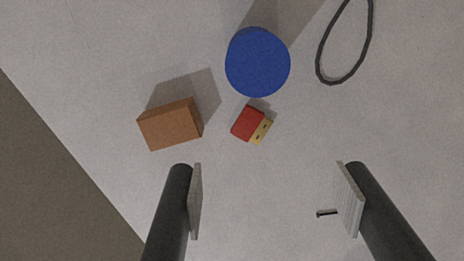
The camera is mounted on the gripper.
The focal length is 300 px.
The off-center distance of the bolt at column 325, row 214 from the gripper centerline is 8 centimetres right.
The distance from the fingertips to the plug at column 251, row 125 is 17 centimetres.
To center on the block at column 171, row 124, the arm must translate left.
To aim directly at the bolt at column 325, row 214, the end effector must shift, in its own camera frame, down.
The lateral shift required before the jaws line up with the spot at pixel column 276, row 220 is 4 centimetres right.
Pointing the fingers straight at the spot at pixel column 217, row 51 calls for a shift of 2 centimetres left and 0 centimetres up.
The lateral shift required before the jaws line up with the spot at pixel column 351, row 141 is 10 centimetres right.
